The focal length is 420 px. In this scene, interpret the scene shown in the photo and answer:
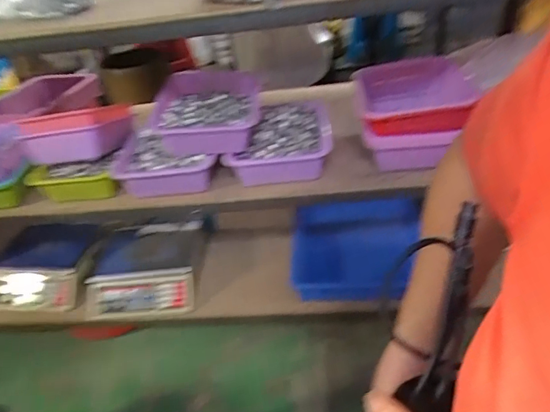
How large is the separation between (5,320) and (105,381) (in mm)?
353

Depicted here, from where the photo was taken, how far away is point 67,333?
130.0cm

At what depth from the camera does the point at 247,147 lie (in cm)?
86.2

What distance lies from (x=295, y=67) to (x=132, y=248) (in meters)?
0.711

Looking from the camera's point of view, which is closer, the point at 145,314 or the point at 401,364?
the point at 401,364

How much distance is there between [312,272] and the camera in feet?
3.496

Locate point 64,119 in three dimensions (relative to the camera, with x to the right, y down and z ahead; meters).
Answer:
(-0.419, -0.172, 0.838)

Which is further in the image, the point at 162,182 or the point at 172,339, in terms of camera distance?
the point at 172,339

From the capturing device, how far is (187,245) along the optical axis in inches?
49.92

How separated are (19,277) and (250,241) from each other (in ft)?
2.386

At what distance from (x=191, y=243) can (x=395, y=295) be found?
1.990ft

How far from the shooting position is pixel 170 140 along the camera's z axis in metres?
0.827

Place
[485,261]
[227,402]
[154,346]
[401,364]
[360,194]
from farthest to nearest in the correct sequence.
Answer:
[154,346] → [227,402] → [360,194] → [401,364] → [485,261]

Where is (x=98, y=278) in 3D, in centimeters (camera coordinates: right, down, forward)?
(-49.1, 20.1, 117.4)

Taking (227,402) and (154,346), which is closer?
(227,402)

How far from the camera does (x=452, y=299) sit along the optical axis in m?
0.314

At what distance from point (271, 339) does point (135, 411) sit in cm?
40.9

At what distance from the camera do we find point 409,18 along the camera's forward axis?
6.293 ft

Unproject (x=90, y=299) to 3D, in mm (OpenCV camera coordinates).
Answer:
(-511, 261, 1173)

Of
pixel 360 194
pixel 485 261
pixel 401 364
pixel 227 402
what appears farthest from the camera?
pixel 227 402

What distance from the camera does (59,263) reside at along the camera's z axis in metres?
1.315

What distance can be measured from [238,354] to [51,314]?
0.539 meters

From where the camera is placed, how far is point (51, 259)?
1.304 meters
